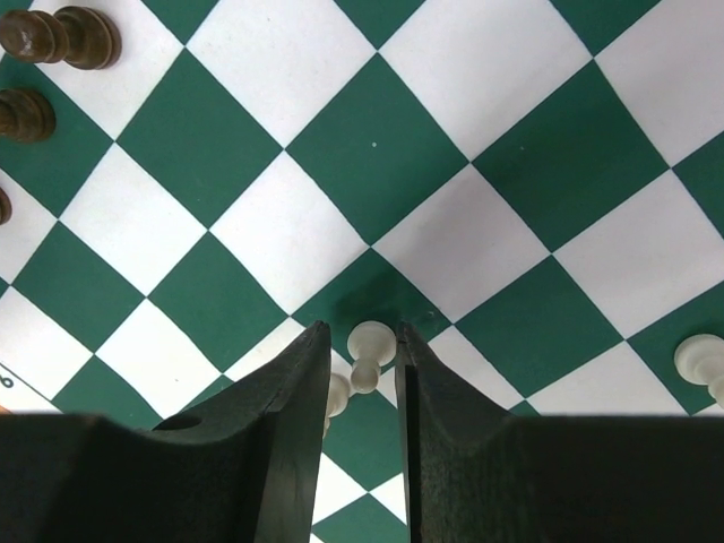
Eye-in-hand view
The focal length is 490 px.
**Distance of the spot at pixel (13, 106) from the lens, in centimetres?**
Its depth is about 13.7cm.

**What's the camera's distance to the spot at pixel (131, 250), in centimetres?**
16.1cm, roughly.

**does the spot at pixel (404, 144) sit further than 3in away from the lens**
yes

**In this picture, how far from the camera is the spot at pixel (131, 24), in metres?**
I'd say 0.131m.

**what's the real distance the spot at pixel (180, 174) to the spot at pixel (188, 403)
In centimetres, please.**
My estimate is 8.8cm.

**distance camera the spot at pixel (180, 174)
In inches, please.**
5.8in, roughly.

